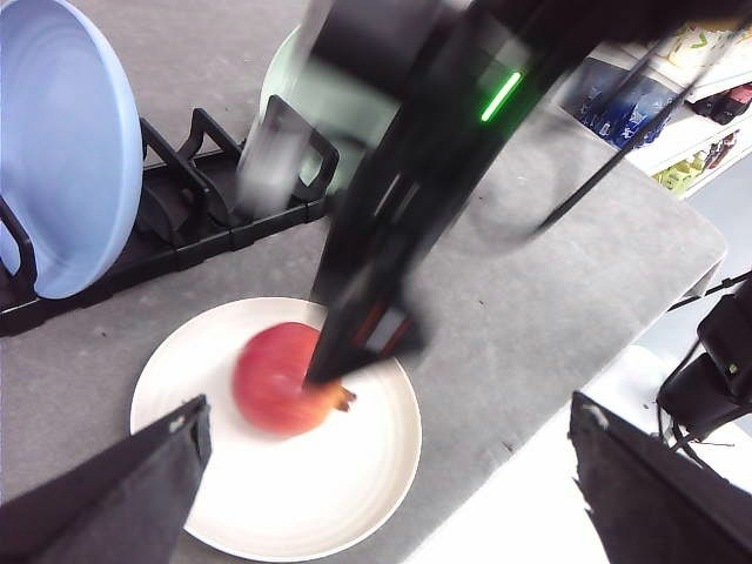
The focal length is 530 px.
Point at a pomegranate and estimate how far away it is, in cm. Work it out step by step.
Position in the image: (273, 398)
Endpoints: (258, 334), (310, 427)
Size in the image = sqrt((310 - 258)**2 + (427 - 334)**2) = 107 px
Real size ~ 7.5 cm
Distance from the camera = focal length * real size / size in the image = 530 * 7.5 / 107 = 37.1 cm
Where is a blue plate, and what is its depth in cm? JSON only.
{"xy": [72, 163], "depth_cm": 38.3}
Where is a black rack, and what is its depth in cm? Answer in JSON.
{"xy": [189, 223], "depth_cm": 45.5}
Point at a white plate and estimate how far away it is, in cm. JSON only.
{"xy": [299, 498], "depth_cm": 36.6}
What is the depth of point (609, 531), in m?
0.105
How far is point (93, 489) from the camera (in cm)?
8.3
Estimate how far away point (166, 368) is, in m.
0.385
